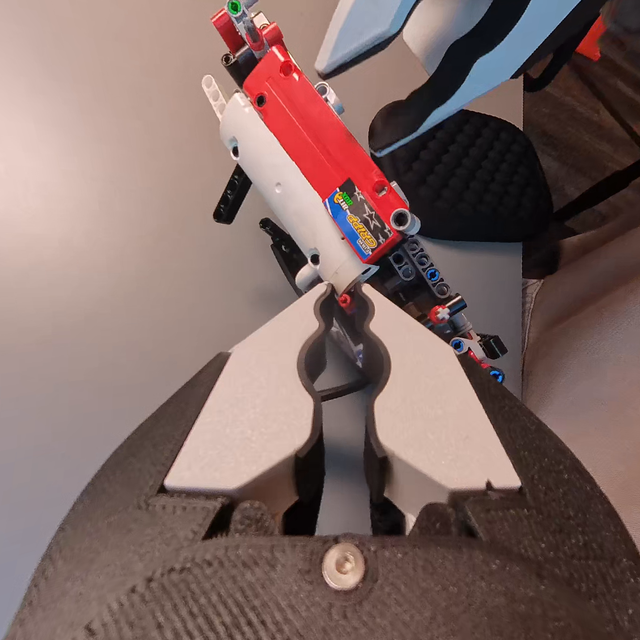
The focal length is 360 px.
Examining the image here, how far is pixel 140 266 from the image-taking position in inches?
8.44

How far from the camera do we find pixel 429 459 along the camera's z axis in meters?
0.068

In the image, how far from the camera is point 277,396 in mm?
83

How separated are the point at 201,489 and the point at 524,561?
53mm

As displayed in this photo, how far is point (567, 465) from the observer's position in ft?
0.212

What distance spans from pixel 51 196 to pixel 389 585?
24.8 cm

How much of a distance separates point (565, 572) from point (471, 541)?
0.013 meters

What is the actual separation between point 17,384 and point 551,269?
0.394m

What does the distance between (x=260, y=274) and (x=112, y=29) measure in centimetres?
19.2

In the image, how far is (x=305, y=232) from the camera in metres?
0.153

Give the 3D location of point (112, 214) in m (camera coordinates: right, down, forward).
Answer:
(-0.118, -0.061, 0.217)

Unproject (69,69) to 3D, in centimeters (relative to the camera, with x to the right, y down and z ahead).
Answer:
(-15.2, -15.4, 23.3)

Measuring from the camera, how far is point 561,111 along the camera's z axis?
66.87 inches

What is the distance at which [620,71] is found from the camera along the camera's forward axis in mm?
2032

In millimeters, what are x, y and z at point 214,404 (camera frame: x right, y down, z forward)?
(-23, 19, 83)

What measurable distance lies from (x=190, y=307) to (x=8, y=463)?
0.105 metres

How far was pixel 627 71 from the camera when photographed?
2064mm

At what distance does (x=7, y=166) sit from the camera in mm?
208
